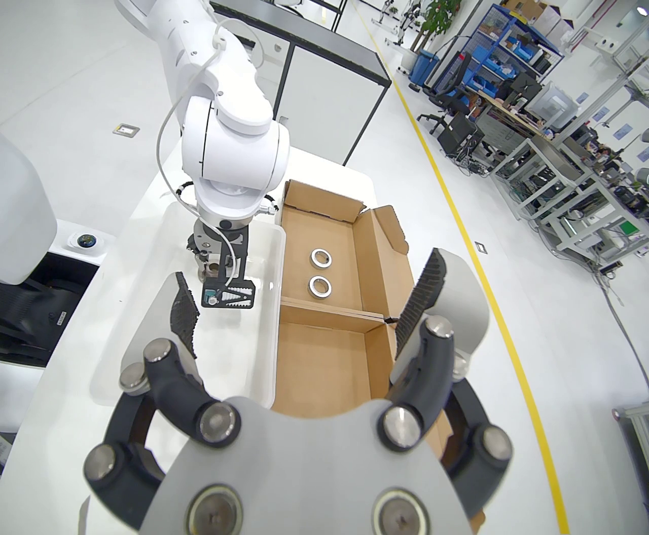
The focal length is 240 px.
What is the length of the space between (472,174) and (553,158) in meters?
0.958

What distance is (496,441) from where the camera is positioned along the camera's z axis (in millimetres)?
62

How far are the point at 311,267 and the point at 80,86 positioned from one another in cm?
229.0

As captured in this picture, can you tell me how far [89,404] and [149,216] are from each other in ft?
1.058

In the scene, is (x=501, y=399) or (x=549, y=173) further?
(x=549, y=173)

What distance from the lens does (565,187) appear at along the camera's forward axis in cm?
288.7

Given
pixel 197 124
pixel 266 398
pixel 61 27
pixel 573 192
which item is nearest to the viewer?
pixel 197 124

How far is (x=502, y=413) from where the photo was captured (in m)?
1.326

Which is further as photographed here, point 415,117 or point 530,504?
point 415,117

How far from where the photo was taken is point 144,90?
5.950 ft

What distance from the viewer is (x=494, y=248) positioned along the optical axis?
2.327 metres

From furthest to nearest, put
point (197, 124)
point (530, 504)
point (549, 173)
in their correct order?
1. point (549, 173)
2. point (530, 504)
3. point (197, 124)

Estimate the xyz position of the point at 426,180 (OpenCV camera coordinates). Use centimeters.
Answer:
(125.2, -85.4, 262.3)

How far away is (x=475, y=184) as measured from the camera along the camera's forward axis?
10.088ft

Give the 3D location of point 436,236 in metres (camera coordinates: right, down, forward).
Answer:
(1.078, -0.187, 2.080)

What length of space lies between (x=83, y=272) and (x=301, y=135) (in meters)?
0.909

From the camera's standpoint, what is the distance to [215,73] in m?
0.223

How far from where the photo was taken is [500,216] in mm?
2817

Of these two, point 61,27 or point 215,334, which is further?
point 61,27

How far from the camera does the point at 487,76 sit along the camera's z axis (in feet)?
14.099

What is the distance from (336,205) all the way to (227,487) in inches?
24.55

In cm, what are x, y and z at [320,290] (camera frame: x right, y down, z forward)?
(1.6, 6.9, 52.1)

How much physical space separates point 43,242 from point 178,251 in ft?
0.686
